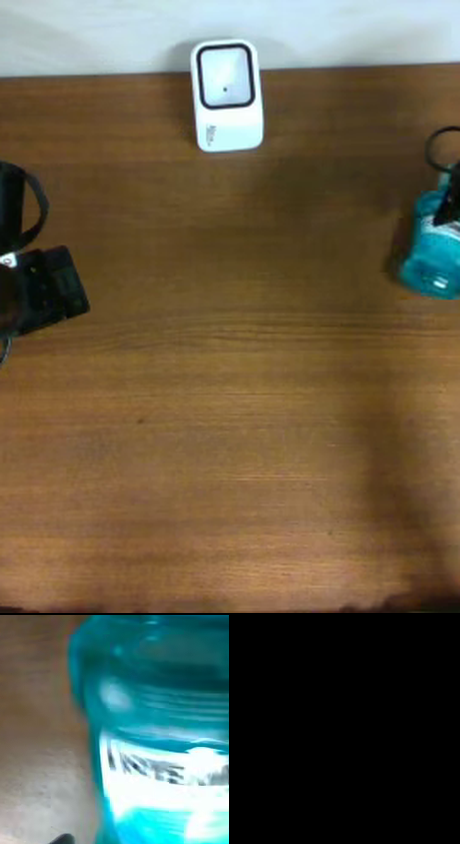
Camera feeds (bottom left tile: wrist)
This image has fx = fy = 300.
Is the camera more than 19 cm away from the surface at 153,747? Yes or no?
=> No.
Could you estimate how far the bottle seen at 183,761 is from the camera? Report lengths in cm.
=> 9.1 cm.
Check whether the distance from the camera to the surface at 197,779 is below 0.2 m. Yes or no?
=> Yes.
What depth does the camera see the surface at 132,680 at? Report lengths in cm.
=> 9.1 cm.
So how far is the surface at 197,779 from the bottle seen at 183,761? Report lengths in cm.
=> 0.8 cm.
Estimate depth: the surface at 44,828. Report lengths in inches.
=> 9.3 in.
